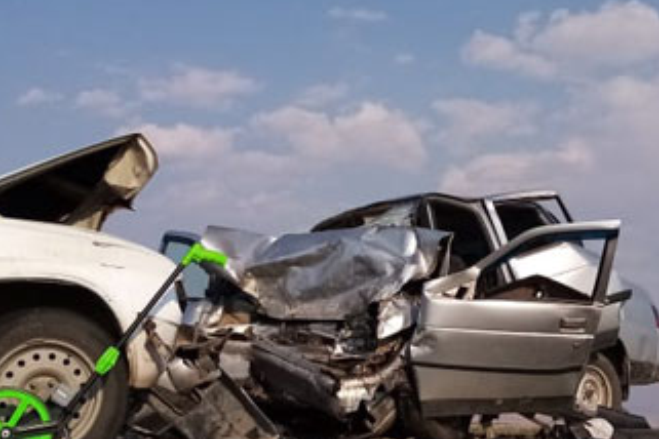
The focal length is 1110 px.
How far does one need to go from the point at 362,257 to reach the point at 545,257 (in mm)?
1557

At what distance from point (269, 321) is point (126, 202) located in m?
1.56

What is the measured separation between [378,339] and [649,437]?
2.18m

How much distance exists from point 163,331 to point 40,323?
782 mm

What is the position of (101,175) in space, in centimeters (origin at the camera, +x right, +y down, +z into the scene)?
(-163, -32, 830)

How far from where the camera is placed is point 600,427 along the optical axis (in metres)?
9.76

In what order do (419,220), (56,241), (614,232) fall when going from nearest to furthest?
(56,241), (614,232), (419,220)

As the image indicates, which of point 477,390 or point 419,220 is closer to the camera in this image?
point 477,390

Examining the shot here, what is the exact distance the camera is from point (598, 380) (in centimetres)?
1022

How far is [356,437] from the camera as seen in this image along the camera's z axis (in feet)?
27.9

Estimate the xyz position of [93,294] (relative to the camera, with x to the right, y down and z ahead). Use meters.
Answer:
(-1.43, 0.46, 7.04)

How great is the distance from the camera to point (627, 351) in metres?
10.5

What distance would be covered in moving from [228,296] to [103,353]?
2510 millimetres

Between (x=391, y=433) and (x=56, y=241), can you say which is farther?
(x=391, y=433)

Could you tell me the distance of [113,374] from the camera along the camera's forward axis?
686 centimetres

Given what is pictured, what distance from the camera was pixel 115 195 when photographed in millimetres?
8307

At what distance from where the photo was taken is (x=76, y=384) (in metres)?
6.82

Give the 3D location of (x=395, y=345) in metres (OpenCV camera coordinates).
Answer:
(0.51, 0.98, 8.59)

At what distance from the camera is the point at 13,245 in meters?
6.85

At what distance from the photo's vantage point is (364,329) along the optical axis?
8805 mm

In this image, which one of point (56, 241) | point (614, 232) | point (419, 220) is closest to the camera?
point (56, 241)

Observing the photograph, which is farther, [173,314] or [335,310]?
[335,310]

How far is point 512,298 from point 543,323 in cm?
33
